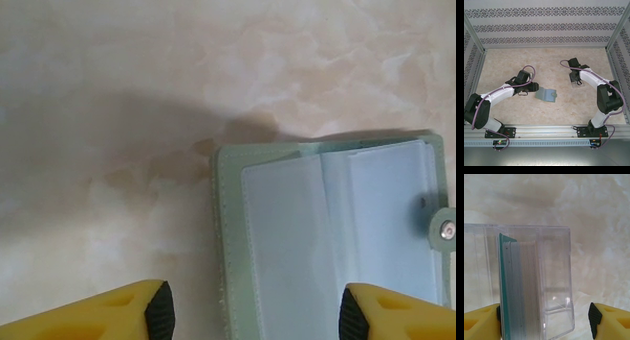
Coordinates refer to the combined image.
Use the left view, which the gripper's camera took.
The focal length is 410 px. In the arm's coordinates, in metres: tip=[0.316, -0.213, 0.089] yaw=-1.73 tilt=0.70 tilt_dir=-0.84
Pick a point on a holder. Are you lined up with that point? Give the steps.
Holder: at (344, 243)
Spot straight below the gripper: (165, 250)
Error right in the picture: about 0.080 m
Error up in the picture: about -0.001 m
Picture right, in the arm's axes = (cos(yaw), sin(yaw)) = (cos(-1.73), sin(-1.73)) = (-0.159, -0.987)
Picture up, in the arm's axes = (-sin(yaw), cos(yaw)) = (0.987, -0.159)
Move = error right * picture right + error up * picture up = 0.080 * (-0.159, -0.987) + (-0.001) * (0.987, -0.159) = (-0.014, -0.079) m
New position = tip + move = (0.316, -0.213) + (-0.014, -0.079) = (0.302, -0.292) m
Length of the move = sqrt((-0.014)^2 + (-0.079)^2) = 0.080 m
Lined up (within 0.02 m)? 0.080 >= 0.02, so no
